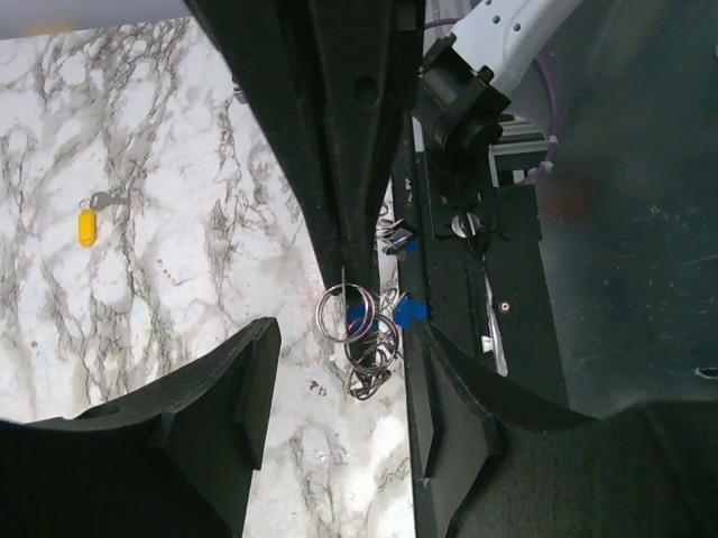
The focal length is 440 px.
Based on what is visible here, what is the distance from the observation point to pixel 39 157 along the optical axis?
57.1cm

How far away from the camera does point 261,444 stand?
12.5 centimetres

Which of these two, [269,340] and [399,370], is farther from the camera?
[399,370]

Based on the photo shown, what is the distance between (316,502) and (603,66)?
587mm

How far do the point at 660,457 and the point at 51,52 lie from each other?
2.706 feet

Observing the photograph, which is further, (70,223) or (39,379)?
(70,223)

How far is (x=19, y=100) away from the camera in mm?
603

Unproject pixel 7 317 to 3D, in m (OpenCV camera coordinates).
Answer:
(-0.415, 0.051, 0.508)

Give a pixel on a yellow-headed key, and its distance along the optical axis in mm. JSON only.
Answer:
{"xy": [86, 225], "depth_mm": 532}

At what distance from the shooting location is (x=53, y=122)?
1.923 ft

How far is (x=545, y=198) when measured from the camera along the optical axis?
1.589 ft

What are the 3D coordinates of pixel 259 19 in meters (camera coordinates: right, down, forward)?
(-0.026, -0.064, 0.109)

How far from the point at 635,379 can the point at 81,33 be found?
83.6 cm

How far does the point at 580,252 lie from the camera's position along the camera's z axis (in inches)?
18.24

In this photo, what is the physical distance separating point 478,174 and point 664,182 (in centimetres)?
20.3

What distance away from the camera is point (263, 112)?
0.130 metres

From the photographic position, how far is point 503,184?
1.625ft

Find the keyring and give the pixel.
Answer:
[350, 312]

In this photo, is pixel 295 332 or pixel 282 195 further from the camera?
pixel 282 195
